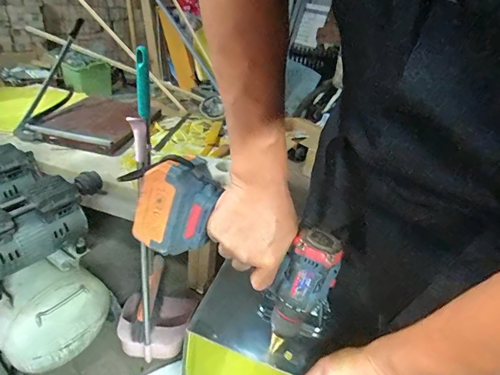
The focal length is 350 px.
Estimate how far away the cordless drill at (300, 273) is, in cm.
44.1
